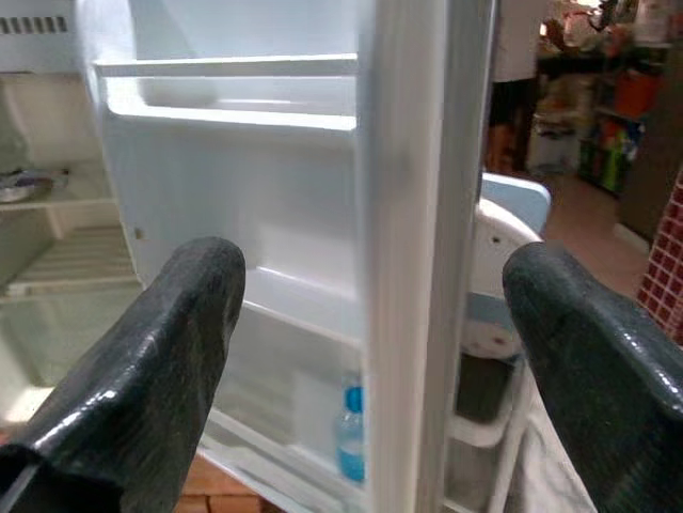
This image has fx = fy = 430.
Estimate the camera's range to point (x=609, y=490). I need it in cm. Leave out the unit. 6.9
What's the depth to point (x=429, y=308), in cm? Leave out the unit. 39.3
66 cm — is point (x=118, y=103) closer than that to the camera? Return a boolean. True
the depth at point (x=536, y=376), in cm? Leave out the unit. 8.8
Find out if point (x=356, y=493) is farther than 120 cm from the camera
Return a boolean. False
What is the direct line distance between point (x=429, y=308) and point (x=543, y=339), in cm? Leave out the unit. 31.4
